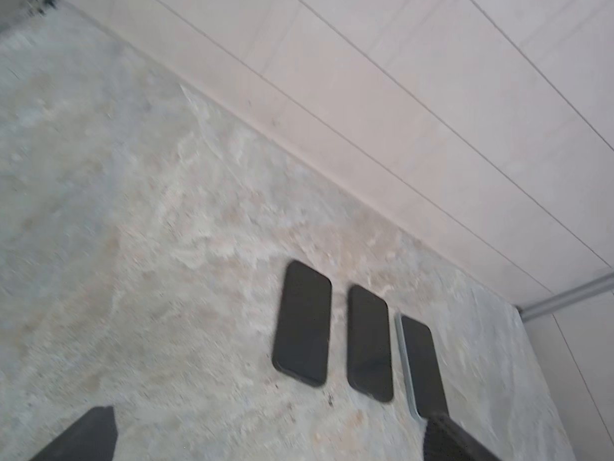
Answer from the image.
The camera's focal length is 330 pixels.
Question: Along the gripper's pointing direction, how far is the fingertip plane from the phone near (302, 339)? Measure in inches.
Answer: About 9.8 inches

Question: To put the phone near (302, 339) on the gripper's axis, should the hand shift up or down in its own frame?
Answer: Down

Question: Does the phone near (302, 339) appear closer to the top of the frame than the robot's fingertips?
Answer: Yes

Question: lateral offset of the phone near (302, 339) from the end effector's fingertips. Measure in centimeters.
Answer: 4.3 centimeters to the right

